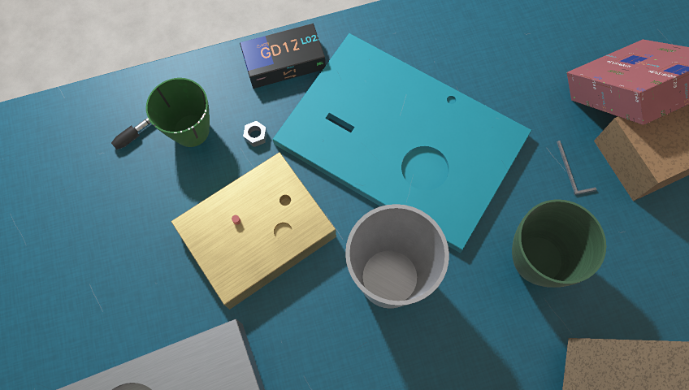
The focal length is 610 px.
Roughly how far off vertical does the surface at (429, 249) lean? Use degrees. 7
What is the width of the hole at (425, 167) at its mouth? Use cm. 4
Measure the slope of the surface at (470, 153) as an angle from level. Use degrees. 0
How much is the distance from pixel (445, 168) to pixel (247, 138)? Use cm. 18
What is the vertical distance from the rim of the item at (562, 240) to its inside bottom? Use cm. 6
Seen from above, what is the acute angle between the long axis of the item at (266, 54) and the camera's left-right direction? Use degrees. 17
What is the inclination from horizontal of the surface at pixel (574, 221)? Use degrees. 82
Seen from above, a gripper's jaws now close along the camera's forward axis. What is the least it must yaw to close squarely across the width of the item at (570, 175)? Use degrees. 78
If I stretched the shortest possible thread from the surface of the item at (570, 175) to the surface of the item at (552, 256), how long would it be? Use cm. 5
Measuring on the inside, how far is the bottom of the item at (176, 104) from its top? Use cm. 5
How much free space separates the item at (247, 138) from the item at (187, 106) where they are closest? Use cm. 3
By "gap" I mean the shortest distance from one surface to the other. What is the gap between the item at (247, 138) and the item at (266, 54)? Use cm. 4
